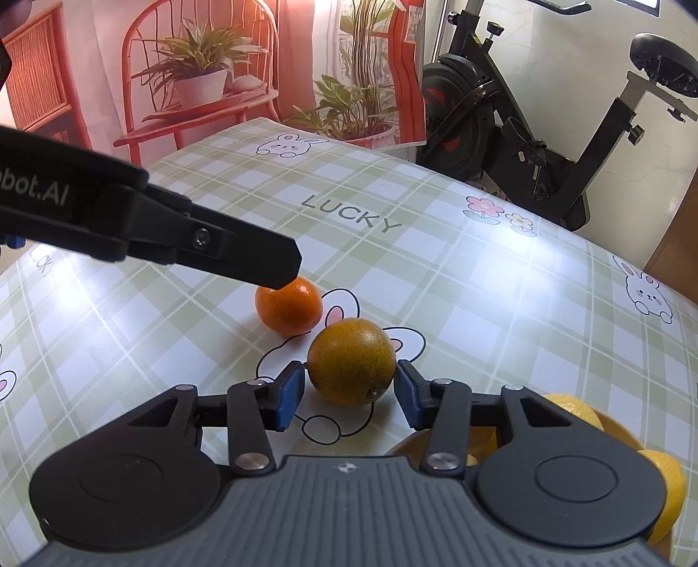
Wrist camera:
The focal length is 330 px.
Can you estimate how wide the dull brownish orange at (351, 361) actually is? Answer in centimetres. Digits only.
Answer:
3.7
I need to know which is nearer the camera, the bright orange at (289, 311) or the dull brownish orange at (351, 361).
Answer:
dull brownish orange
